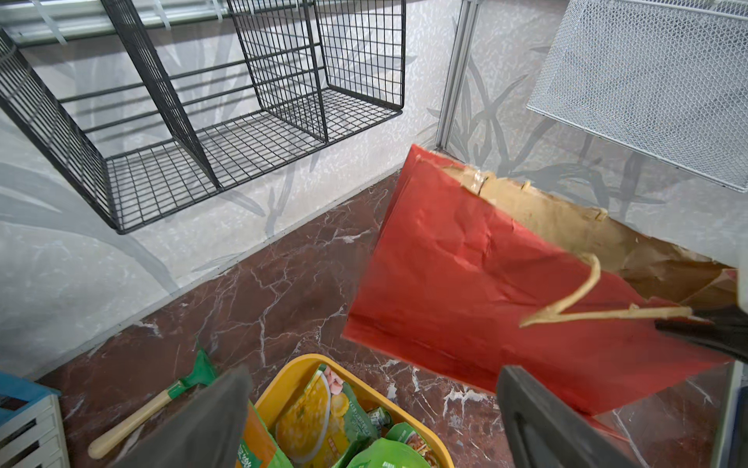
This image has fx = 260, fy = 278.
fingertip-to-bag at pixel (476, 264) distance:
14.6 cm
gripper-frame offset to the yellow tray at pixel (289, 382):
11.4 cm to the left, 24.7 cm down, 17.2 cm forward
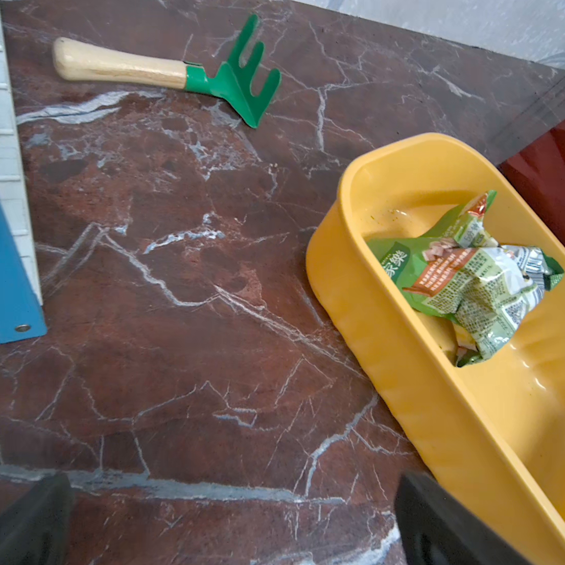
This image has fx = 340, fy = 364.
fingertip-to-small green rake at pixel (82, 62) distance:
24.9 cm
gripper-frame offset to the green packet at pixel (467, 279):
14.7 cm to the right, 0.1 cm up, 13.4 cm forward
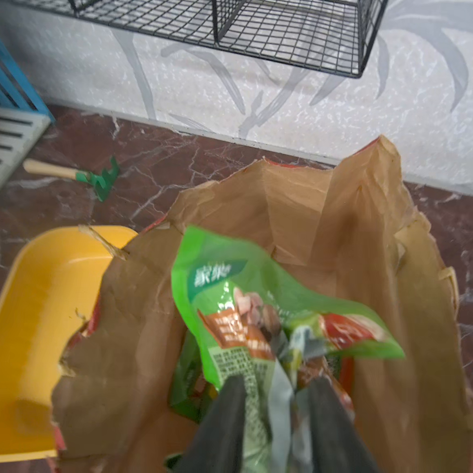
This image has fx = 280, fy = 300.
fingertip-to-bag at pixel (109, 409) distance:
12.6 cm
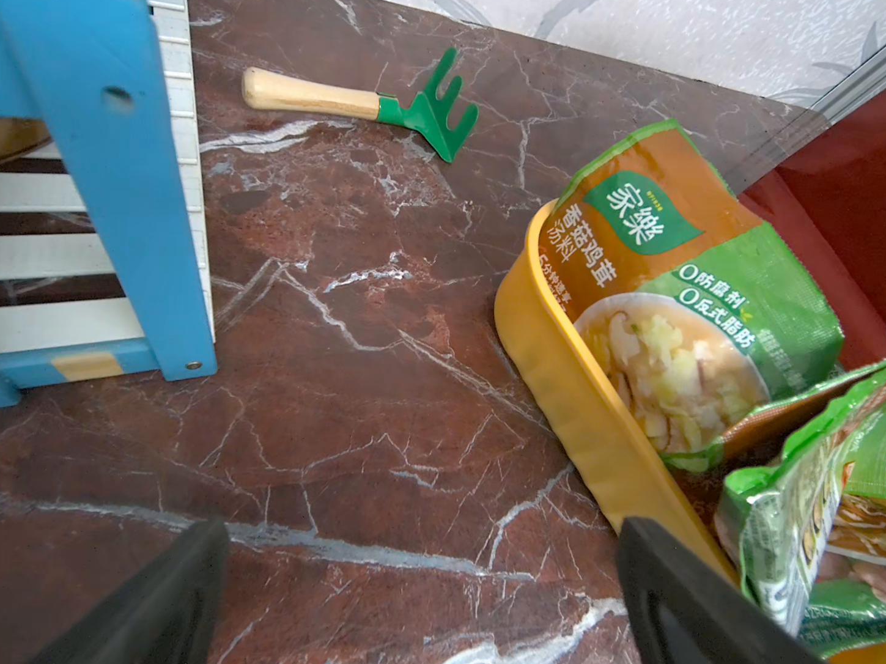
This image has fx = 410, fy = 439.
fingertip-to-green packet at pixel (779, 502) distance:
12.0 cm
